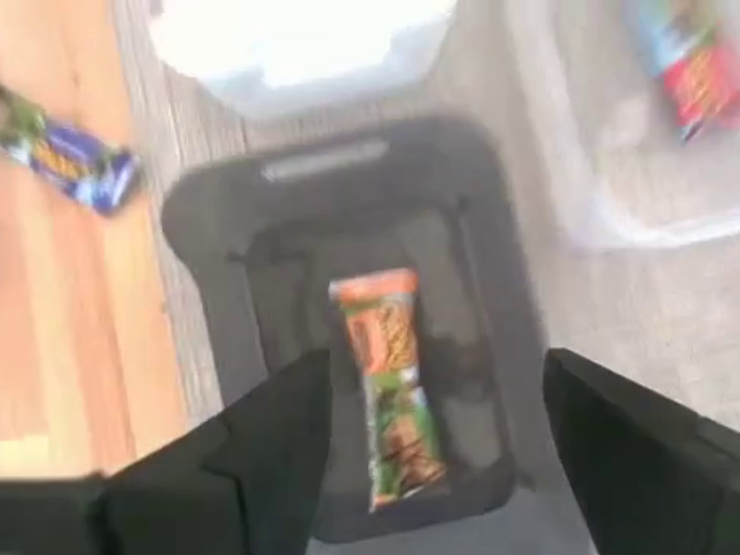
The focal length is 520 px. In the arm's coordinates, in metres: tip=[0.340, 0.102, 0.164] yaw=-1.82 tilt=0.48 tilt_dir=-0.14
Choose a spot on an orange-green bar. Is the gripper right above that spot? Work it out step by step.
Orange-green bar: pixel (390, 404)
Where the gripper would land: (419, 362)
Offset right in the picture ≈ -0.014 m
Offset up in the picture ≈ -0.020 m
Picture right, in the arm's axes = (cos(yaw), sin(yaw)) = (cos(-1.82), sin(-1.82)) = (-0.247, -0.969)
Picture up, in the arm's axes = (-sin(yaw), cos(yaw)) = (0.969, -0.247)
Move = offset right × picture right + offset up × picture up = -0.014 × (-0.247, -0.969) + (-0.020) × (0.969, -0.247) = (-0.016, 0.019) m
Target = tip + move = (0.340, 0.102) + (-0.016, 0.019) = (0.324, 0.121) m
Length of the move = √((-0.016)² + 0.019²) = 0.025 m
Lined up (within 0.02 m)? 0.025 ≥ 0.02, so no
